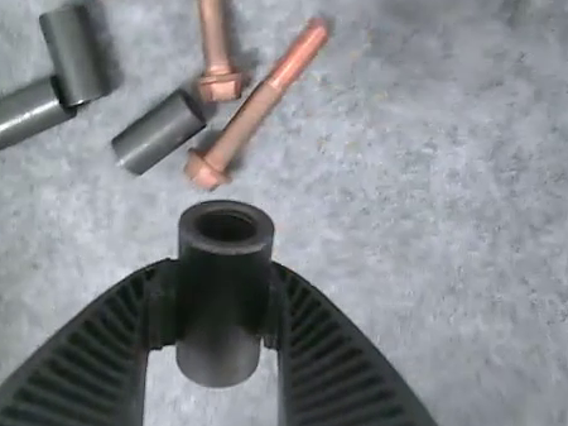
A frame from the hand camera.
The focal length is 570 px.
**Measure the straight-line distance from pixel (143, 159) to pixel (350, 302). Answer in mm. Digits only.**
104

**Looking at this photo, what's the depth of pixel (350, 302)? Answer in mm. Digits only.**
243

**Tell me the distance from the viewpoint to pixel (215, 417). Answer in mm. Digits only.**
259

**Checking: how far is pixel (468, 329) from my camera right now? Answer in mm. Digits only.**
244

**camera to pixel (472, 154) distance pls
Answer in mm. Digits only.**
225

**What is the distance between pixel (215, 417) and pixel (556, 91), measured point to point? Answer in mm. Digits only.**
195

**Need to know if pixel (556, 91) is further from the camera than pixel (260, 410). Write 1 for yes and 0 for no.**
0

